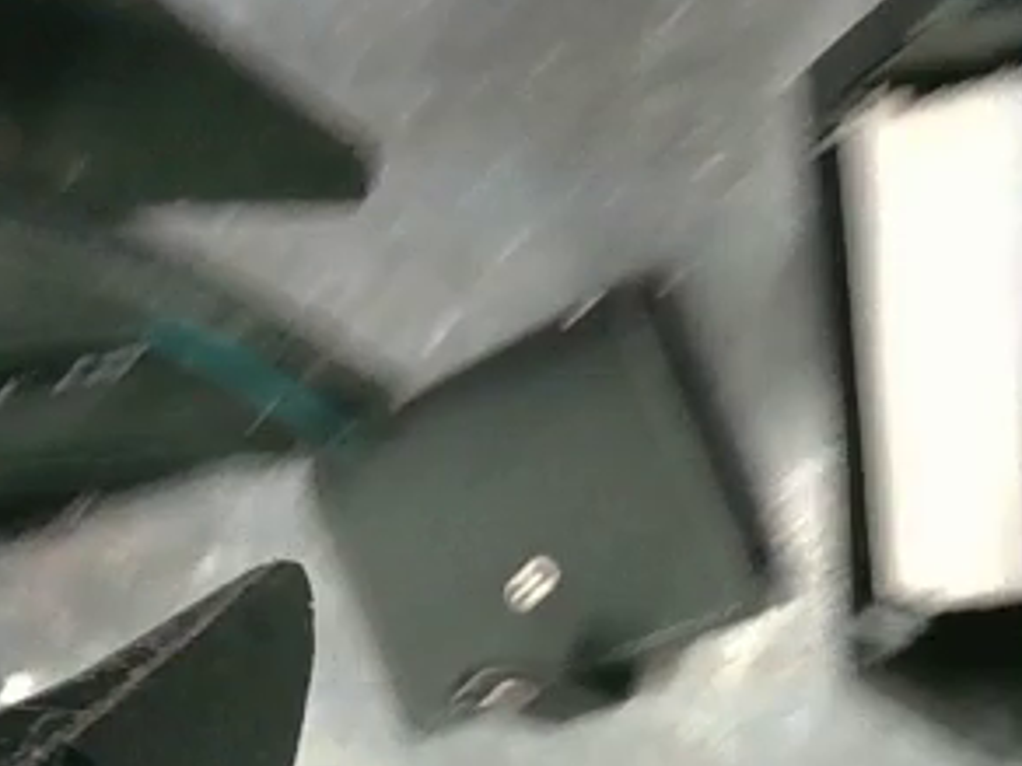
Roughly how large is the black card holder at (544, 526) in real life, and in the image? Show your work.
Real size ≈ 8.5 cm
Opposite edges: (478, 366), (619, 697)
Size in pixels = √((619 − 478)² + (697 − 366)²) = 360 px
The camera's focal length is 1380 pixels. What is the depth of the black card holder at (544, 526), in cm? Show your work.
Depth = focal length × real size / size in pixels = 1380 × 8.5 / 360 = 32.6 cm
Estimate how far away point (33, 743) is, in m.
0.10
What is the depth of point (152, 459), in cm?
19.7
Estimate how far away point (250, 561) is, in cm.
38.1
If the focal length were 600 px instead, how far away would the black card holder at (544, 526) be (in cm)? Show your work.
Depth = focal length × real size / size in pixels = 600 × 8.5 / 360 = 14.2 cm
